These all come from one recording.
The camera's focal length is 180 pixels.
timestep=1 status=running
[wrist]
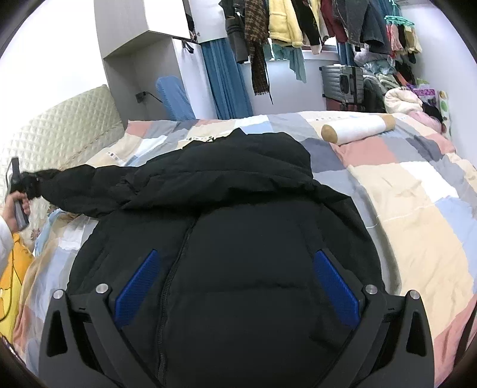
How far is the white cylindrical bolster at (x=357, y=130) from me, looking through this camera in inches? 18.7
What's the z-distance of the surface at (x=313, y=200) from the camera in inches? 11.4
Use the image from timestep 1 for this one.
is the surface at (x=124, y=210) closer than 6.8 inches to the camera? no
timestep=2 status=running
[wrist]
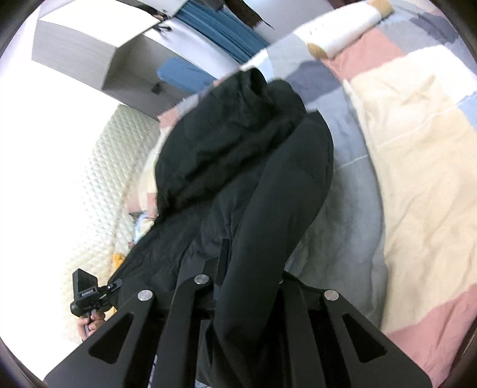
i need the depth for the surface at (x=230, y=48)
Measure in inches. 63.1
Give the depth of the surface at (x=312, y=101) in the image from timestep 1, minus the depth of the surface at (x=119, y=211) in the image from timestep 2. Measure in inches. 38.8
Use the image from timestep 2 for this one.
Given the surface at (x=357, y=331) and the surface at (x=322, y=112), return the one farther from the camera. surface at (x=322, y=112)
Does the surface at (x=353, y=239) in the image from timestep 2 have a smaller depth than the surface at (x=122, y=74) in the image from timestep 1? yes
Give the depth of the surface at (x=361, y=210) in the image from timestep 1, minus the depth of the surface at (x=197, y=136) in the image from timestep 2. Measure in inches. -3.0
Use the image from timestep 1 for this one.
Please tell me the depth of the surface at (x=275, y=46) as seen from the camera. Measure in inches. 50.4
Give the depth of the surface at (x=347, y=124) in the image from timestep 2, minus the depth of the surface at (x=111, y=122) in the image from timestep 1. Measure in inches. -29.5
